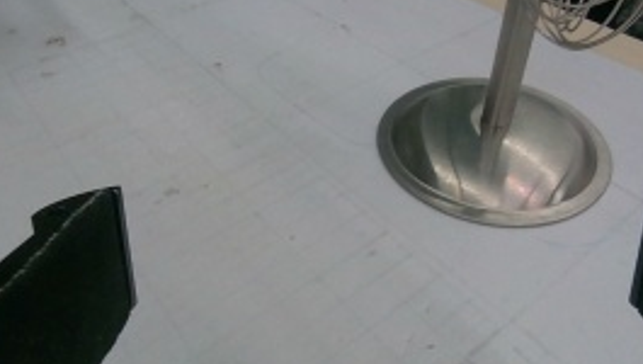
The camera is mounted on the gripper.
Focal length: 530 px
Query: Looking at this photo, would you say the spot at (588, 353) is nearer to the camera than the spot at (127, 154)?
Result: Yes
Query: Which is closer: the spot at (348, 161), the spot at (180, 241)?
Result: spot at (180, 241)
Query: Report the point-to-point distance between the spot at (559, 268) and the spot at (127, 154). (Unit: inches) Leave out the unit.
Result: 10.6
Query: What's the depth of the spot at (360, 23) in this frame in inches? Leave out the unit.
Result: 18.7
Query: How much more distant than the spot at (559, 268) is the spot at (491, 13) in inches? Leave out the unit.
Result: 8.2
